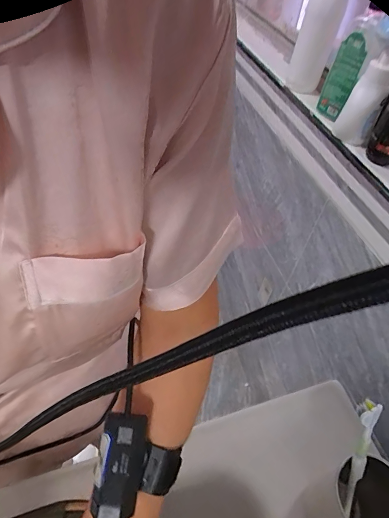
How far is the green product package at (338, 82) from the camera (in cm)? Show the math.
Edges: (362, 33), (325, 117)
True size ~ 18.1 cm
Apparent size = sqrt((362 - 325)**2 + (117 - 33)**2) = 92 px
Focal length ~ 350 px
Depth = focal length * true size / apparent size = 350 * 18.1 / 92 = 68.9 cm
